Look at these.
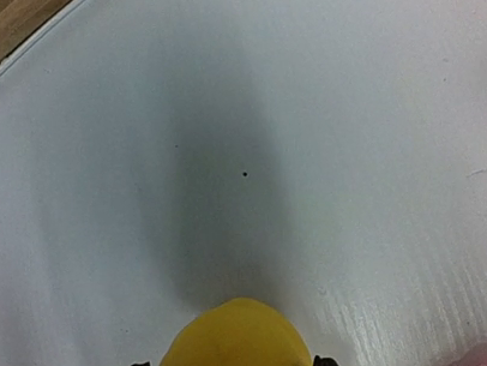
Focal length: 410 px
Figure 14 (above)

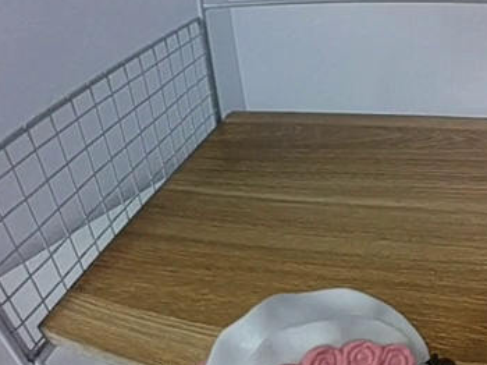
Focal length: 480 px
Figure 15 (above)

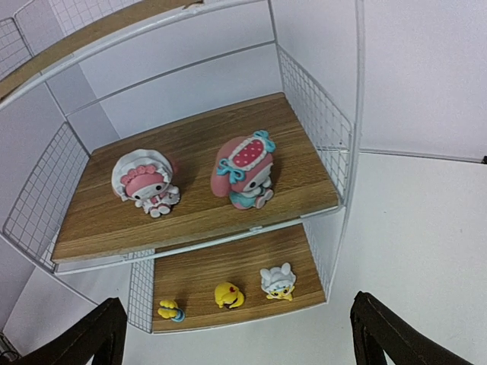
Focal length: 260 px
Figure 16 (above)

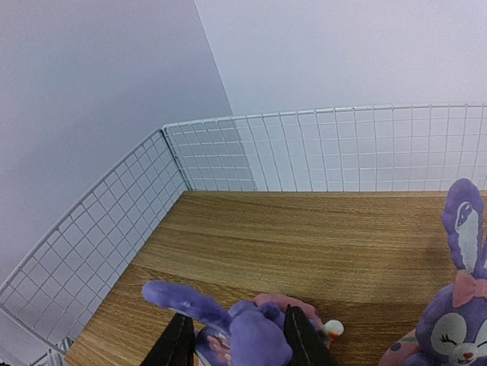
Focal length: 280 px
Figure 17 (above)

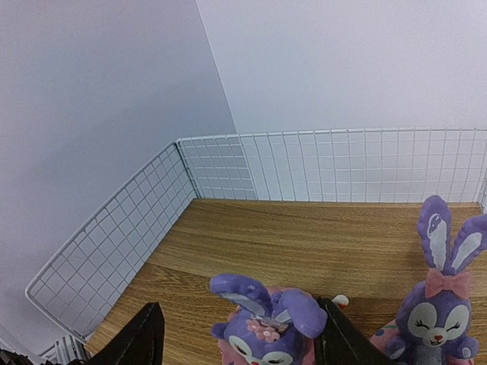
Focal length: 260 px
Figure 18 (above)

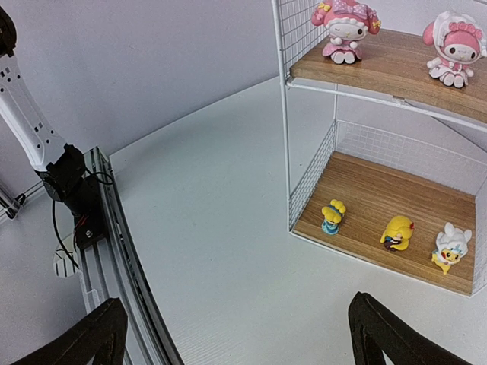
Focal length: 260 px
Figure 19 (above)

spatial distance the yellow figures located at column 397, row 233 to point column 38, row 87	0.72m
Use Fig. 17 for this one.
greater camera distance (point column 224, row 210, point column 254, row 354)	point column 224, row 210
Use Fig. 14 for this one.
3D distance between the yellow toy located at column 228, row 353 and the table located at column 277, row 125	0.09m
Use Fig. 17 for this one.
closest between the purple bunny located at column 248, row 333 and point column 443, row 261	the purple bunny located at column 248, row 333
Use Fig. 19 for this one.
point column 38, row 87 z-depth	0.44m
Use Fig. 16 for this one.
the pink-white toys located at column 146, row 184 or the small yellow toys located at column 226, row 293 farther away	the small yellow toys
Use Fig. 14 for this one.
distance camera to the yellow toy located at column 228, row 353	0.09m
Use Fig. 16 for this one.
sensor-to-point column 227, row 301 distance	0.35m
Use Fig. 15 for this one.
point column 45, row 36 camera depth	0.56m
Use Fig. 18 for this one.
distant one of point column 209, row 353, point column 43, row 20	point column 43, row 20
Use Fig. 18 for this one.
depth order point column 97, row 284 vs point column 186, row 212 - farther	point column 186, row 212
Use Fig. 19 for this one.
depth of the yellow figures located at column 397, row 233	0.28m
